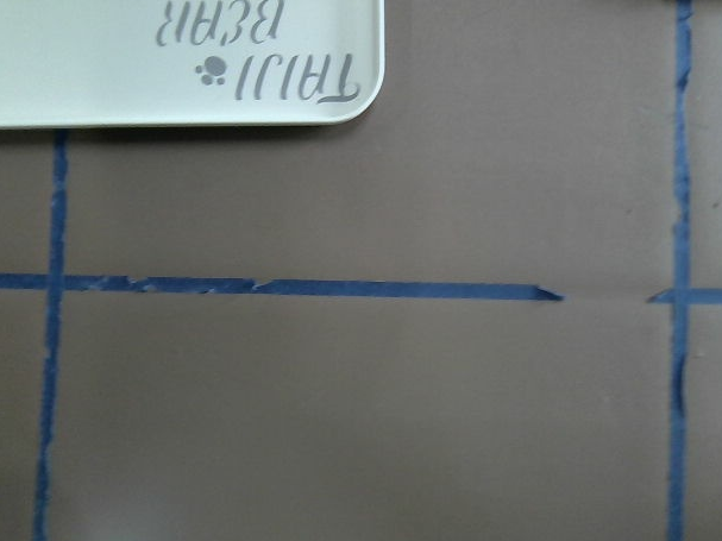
Give me the depth of the spot at pixel (x=353, y=252).
a: 35 cm b: 24 cm
-> a
Find the distance between the spot at pixel (x=321, y=423) and the spot at pixel (x=533, y=230).
a: 18 cm b: 9 cm c: 4 cm d: 2 cm
-> a
please estimate depth for the spot at pixel (x=351, y=157)
a: 5 cm b: 10 cm c: 35 cm d: 19 cm
-> c
